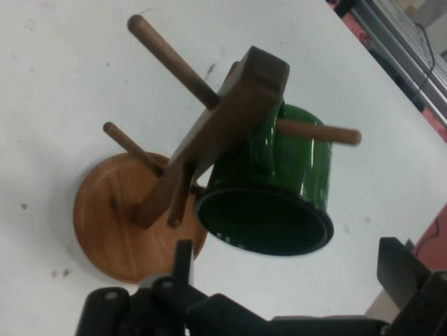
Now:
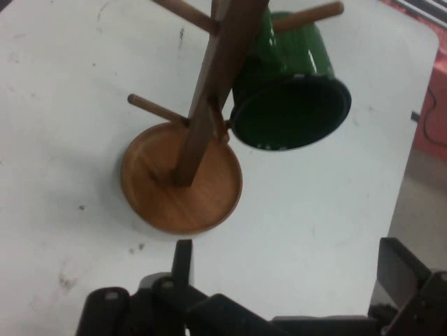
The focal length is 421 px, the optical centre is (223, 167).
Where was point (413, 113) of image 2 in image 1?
[409, 240]
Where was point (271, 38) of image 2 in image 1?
[268, 137]
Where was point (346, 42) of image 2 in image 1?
[370, 142]
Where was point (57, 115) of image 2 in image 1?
[46, 100]
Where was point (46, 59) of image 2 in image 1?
[62, 40]
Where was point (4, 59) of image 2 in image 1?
[20, 22]
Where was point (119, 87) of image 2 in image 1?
[122, 96]
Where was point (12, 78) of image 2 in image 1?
[18, 44]
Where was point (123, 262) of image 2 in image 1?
[40, 283]
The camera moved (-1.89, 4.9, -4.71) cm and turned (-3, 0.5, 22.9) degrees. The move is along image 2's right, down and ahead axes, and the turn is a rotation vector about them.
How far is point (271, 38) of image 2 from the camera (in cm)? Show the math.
Same point in image 1: (268, 137)
Lens distortion: small
Without the rotation = (268, 137) rotated by (3, -0.5, -22.9) degrees = (245, 101)
Parallax in y = 101 - 38 = 63 px
Pixels from centre = 101 - 167 = -66 px
Depth = (focal length * move down - pixels from centre * move ahead) / parallax = (421 * 4.9 - (-66) * (-4.71)) / 63 = (2062.9 - 310.86) / 63 = 1752.04 / 63 = 27.8 cm
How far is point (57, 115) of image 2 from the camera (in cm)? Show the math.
Same point in image 1: (46, 100)
Lens distortion: small
Without the rotation = (46, 100) rotated by (3, -0.5, -22.9) degrees = (24, 153)
Parallax in y = 153 - 115 = 38 px
Pixels from centre = 153 - 167 = -14 px
Depth = (focal length * move down - pixels from centre * move ahead) / parallax = (421 * 4.9 - (-14) * (-4.71)) / 38 = (2062.9 - 65.94) / 38 = 1996.96 / 38 = 52.6 cm
